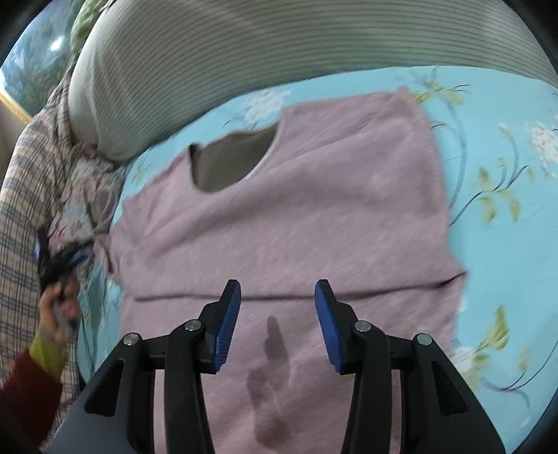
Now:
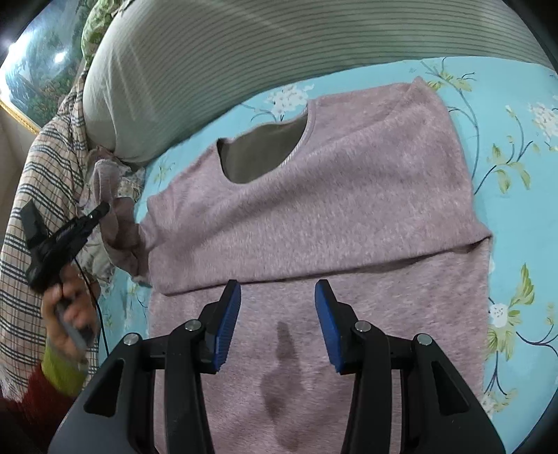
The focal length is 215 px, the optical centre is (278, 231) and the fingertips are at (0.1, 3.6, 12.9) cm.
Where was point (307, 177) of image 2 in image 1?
[269, 193]
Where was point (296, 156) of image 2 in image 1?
[261, 169]
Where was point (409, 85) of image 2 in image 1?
[391, 96]
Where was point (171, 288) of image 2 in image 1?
[141, 293]
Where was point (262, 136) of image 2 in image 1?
[231, 144]
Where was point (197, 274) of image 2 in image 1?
[164, 282]
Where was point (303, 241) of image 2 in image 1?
[259, 261]
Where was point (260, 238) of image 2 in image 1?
[220, 253]
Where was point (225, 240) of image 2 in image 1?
[188, 251]
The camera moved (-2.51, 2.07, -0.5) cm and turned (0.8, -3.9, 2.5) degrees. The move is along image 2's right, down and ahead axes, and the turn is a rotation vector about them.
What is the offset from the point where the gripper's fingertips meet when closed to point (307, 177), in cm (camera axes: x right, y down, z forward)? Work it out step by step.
Match in image 1: (269, 193)
Lens distortion: small
Corrected for the turn = (269, 193) rotated by (-0.8, 3.9, -2.5) degrees = (282, 196)
Disparity in x = 282 - 307 = -25 px
Pixels from centre = 282 - 278 = 4 px
Depth = (focal length · move right - pixels from centre · move ahead) / disparity = (215 · (-2.51) - 4 · (-0.5)) / (-25) = (-539.65 - (-2)) / (-25) = -537.65 / (-25) = 21.5 cm
Right of the camera = (x - centre x) · depth / focal length = (307 - 278) · 21.5 / 215 = 2.9 cm
Down from the camera = (y - centre y) · depth / focal length = (177 - 231) · 21.5 / 215 = -5.4 cm
From the fingertips = (right, down, depth) - fingertips = (2.9, -5.4, 21.5) - (0.1, 3.6, 12.9) = (2.8, -9.0, 8.6) cm
Would closing now pinch that exact spot? no
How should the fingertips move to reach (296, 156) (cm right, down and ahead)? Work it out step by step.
Match in image 1: (261, 169)
Lens distortion: small
Corrected for the turn = (261, 169) rotated by (-0.8, 3.9, -2.5) degrees = (273, 173)
Disparity in x = 273 - 296 = -23 px
Pixels from centre = 273 - 278 = -5 px
Depth = (focal length · move right - pixels from centre · move ahead) / disparity = (215 · (-2.51) - (-5) · (-0.5)) / (-23) = (-539.65 - 2.5) / (-23) = -542.15 / (-23) = 23.6 cm
Right of the camera ≈ 2.2 cm
Down from the camera ≈ -8.5 cm
From the fingertips = (right, down, depth) - fingertips = (2.2, -8.5, 23.6) - (0.1, 3.6, 12.9) = (2.1, -12.1, 10.7) cm
Would closing now pinch that exact spot? no
